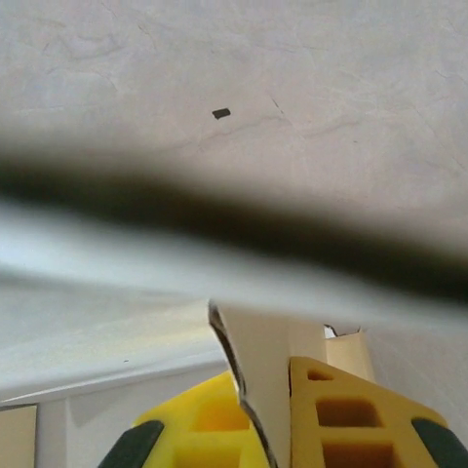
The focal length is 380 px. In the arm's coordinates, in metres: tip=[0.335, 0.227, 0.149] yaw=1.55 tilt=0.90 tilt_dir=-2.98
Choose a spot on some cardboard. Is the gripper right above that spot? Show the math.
Cardboard: at (254, 356)
Where the gripper would land: (285, 379)
Gap right in the image ≈ 0.001 m
Gap up in the image ≈ 0.003 m
Image right, in the arm's axes = (cos(yaw), sin(yaw)) = (cos(1.55), sin(1.55)) = (0.021, 1.000)
Image up, in the arm's axes = (-sin(yaw), cos(yaw)) = (-1.000, 0.021)
Move = gap right × image right + gap up × image up = 0.001 × (0.021, 1.000) + 0.003 × (-1.000, 0.021) = (-0.003, 0.001) m
New position = tip + move = (0.335, 0.227) + (-0.003, 0.001) = (0.332, 0.228) m
Length of the move = √((-0.003)² + 0.001²) = 0.003 m
Lined up (within 0.02 m)? 0.003 < 0.02, so yes
